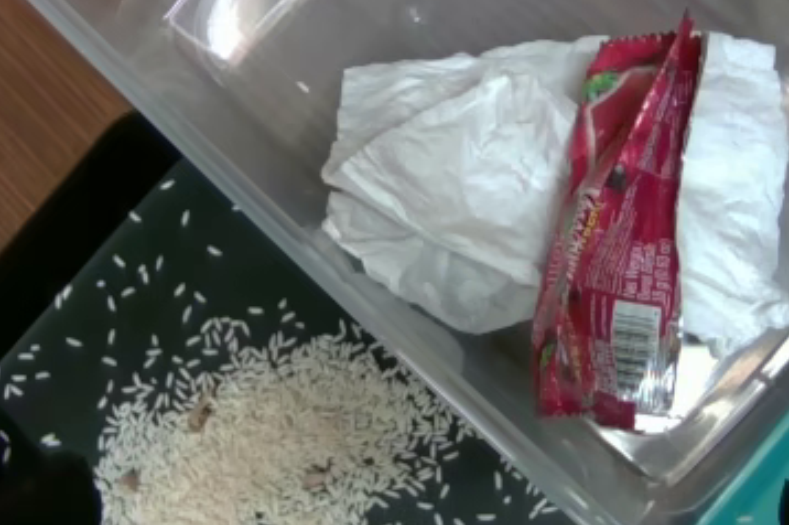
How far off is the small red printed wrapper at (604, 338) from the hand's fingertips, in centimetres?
15.3 cm

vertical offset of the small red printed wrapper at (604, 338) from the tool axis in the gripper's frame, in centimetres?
down 6.2 cm

